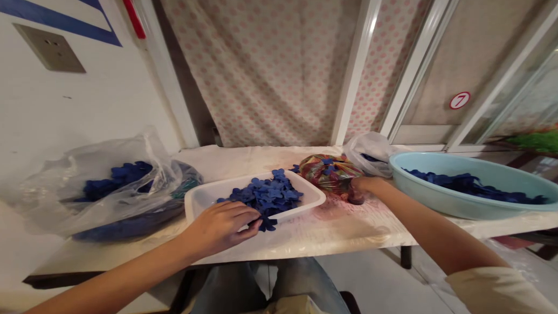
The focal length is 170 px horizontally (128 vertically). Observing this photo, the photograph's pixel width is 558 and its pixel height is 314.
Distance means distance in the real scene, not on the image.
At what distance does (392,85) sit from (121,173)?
1.229 m

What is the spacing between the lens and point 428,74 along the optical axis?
85.8 cm

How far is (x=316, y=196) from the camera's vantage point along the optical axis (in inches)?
15.21

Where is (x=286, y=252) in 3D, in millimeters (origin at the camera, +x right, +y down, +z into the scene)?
(14, 243, 300)

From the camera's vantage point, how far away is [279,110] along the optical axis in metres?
0.974

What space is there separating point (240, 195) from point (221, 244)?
0.776 feet

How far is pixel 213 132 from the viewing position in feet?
3.135

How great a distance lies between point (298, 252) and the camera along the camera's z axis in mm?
302

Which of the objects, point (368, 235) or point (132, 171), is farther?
point (132, 171)

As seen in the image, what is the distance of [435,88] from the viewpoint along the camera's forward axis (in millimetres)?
914

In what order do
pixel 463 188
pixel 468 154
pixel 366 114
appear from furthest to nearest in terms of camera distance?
pixel 468 154 → pixel 366 114 → pixel 463 188

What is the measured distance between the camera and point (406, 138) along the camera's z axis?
6.359 ft

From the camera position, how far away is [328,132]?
3.314 feet

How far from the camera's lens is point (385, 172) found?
0.537 m

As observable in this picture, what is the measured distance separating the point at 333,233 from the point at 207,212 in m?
0.266

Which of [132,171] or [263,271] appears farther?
[263,271]

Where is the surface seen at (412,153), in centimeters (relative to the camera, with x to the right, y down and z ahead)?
(42.5, -1.4, 51.0)

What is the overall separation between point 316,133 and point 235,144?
0.491 metres

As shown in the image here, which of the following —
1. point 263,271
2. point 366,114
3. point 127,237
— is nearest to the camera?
point 127,237

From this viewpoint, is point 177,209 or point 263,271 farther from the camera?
point 263,271

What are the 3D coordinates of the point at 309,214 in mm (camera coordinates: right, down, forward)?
(76, 189, 394)

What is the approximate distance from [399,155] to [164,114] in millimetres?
931

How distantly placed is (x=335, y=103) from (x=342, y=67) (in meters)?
0.198
